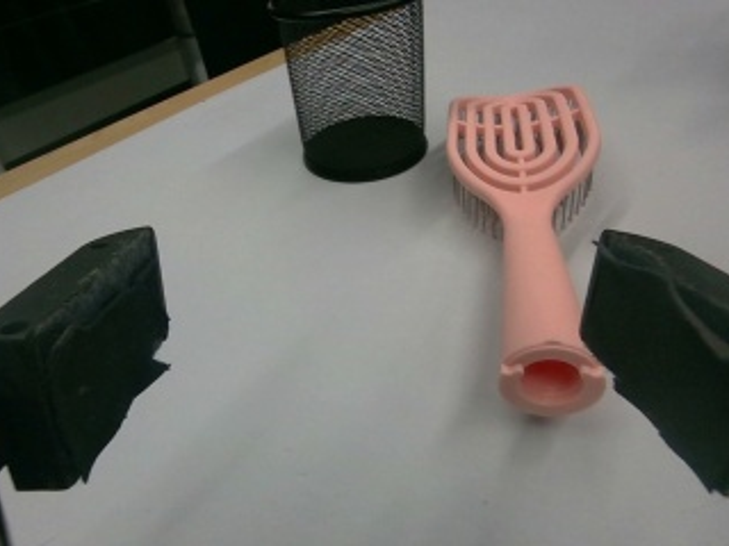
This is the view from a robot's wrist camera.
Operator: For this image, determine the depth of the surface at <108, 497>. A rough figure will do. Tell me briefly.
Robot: The distance between the lens and the surface at <108, 497> is 16 cm.
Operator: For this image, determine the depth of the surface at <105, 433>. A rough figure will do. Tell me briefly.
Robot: The distance between the lens and the surface at <105, 433> is 7 cm.
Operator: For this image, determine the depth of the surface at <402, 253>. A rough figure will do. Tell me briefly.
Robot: The distance between the lens and the surface at <402, 253> is 25 cm.
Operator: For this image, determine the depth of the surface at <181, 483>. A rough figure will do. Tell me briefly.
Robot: The distance between the lens and the surface at <181, 483> is 17 cm.
